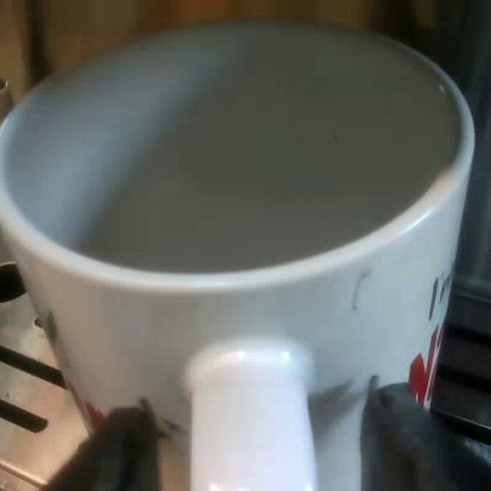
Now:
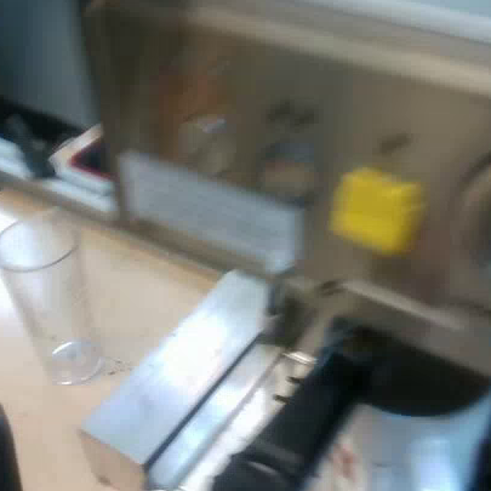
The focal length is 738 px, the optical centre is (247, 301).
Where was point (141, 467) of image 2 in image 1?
out of view
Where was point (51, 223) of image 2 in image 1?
out of view
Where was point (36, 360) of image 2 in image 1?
out of view
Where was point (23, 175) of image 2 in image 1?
out of view
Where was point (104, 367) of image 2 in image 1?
out of view
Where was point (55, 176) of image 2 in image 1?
out of view
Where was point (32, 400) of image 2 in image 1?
out of view
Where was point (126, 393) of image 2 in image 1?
out of view
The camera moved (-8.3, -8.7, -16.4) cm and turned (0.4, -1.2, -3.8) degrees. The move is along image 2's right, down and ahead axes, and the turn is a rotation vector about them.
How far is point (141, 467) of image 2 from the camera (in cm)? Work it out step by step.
In image 1: out of view, so can't triangulate
Depth by eye ≈ 40.8 cm
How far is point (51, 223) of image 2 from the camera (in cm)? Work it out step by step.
In image 1: out of view, so can't triangulate
Depth by eye ≈ 47.4 cm
